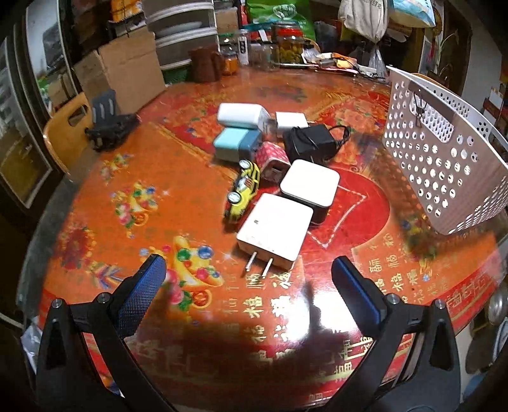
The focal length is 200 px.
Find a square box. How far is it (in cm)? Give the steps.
Pixel: (310, 187)
Edges: (283, 178), (333, 200)
Apparent span = √((333 − 283)² + (200 − 178)²) = 55 px
Actual span ≈ 4.6 cm
Distance = focal length × actual span ÷ apparent span = 200 × 4.6 ÷ 55 = 16.7 cm
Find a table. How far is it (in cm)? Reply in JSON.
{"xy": [127, 203], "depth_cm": 20.9}
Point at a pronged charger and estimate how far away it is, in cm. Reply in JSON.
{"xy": [275, 236], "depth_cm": 13.9}
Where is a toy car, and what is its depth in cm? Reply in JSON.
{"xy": [243, 193], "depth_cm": 16.2}
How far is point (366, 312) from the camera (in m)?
0.062
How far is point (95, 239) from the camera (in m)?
0.177
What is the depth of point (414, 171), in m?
0.164
